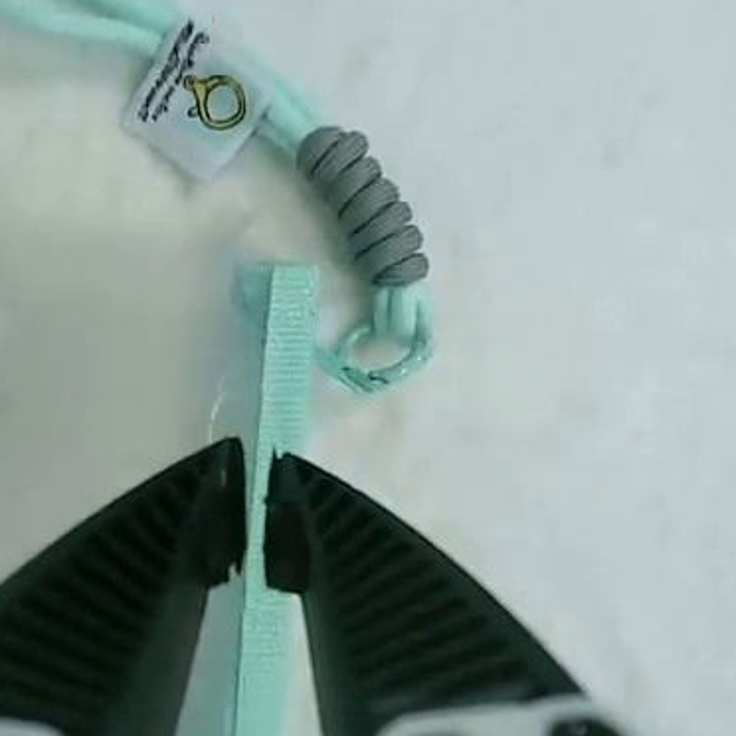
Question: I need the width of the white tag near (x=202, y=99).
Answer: 30 mm

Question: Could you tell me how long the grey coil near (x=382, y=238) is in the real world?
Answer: 43 mm

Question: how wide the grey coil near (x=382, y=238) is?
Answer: 16 mm

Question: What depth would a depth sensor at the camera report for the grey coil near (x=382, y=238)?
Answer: 211 mm

